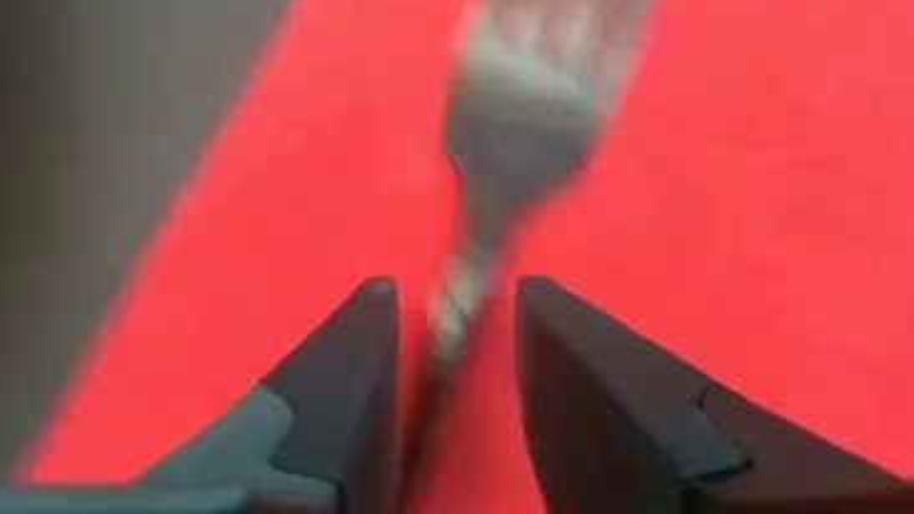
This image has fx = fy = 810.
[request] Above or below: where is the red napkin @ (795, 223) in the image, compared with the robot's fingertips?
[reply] Above
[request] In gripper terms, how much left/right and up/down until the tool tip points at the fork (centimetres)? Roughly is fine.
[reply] 1 cm to the right and 3 cm up
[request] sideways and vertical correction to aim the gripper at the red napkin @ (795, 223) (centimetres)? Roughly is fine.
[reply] 5 cm to the right and 1 cm up
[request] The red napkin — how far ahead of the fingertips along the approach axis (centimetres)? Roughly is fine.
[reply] Approx. 1 cm
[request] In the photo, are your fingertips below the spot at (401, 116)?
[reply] Yes
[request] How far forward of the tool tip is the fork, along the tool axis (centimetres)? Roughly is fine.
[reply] Approx. 1 cm
